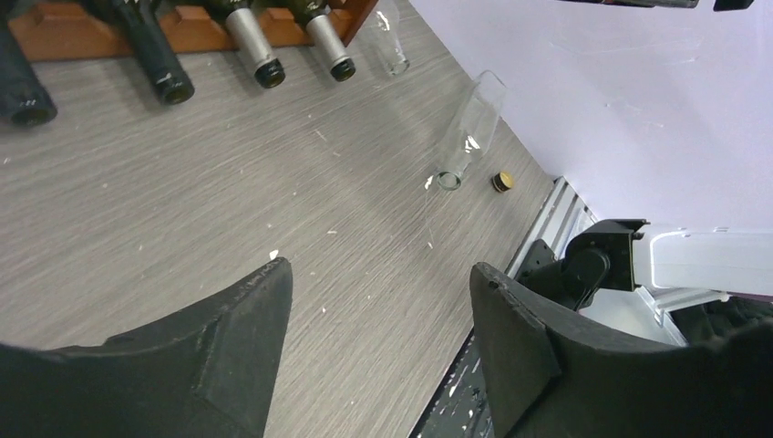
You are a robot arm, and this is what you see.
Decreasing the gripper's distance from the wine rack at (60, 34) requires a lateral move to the left.
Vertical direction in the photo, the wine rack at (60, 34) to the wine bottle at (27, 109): down.
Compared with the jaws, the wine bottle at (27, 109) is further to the left in the image.
